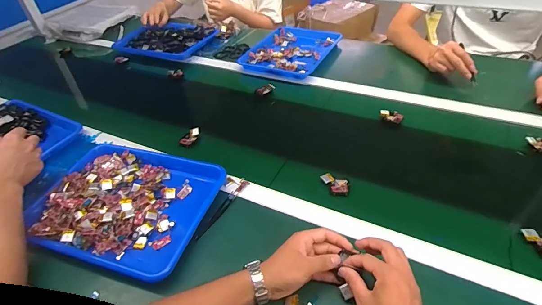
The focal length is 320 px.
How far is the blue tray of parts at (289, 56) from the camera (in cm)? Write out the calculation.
Edges: (237, 62), (342, 36)
Physical size across the view ≈ 35.8 cm
Apparent size = √((342 - 237)² + (62 - 36)²) = 108 px
Depth = focal length · physical size / apparent size = 320 · 35.8 / 108 = 106.1 cm
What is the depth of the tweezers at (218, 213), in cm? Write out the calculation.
Edges: (237, 193), (194, 237)
Physical size across the view ≈ 11.5 cm
Apparent size = √((237 - 194)² + (237 - 193)²) = 62 px
Depth = focal length · physical size / apparent size = 320 · 11.5 / 62 = 59.4 cm
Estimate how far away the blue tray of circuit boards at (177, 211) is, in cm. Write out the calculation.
Edges: (42, 194), (188, 242)
Physical size across the view ≈ 29.6 cm
Apparent size = √((188 - 42)² + (242 - 194)²) = 154 px
Depth = focal length · physical size / apparent size = 320 · 29.6 / 154 = 61.5 cm
